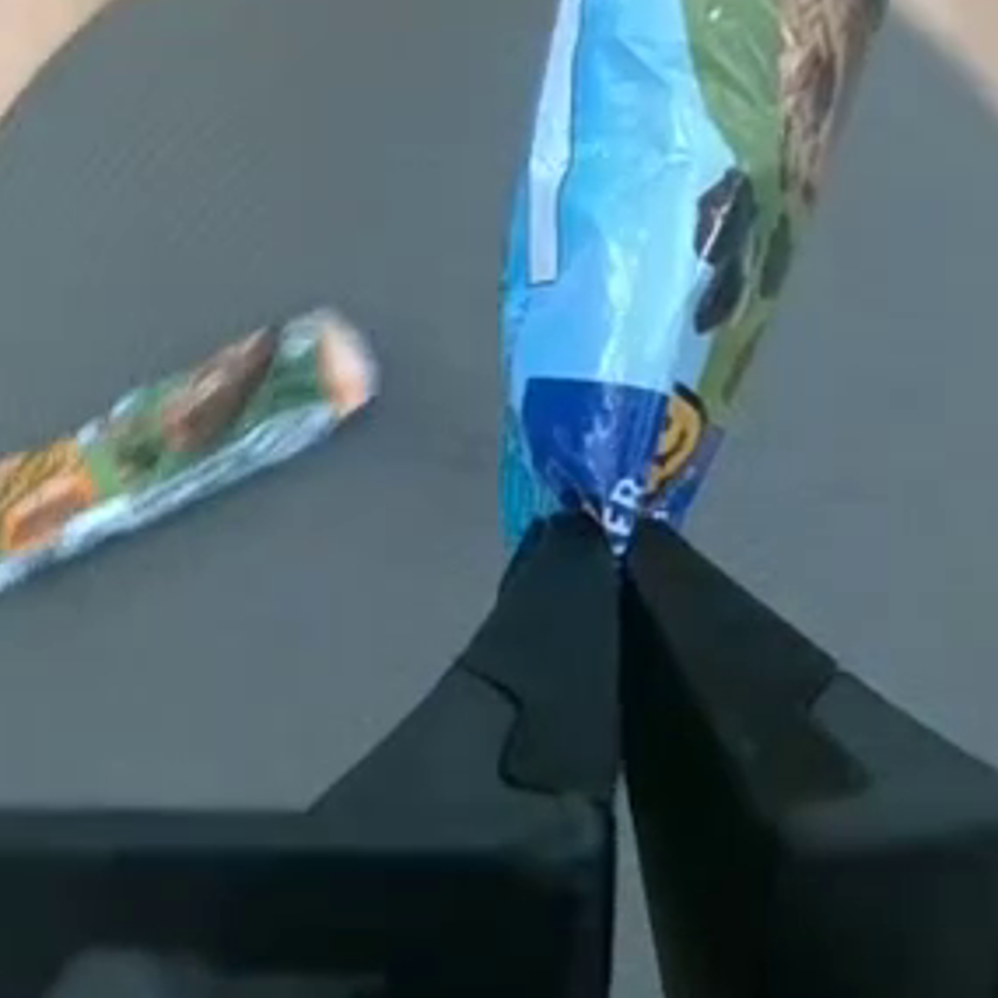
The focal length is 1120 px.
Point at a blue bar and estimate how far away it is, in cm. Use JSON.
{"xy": [702, 138], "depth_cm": 10.7}
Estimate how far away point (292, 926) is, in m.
0.033
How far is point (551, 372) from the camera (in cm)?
10.7
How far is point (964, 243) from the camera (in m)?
0.329
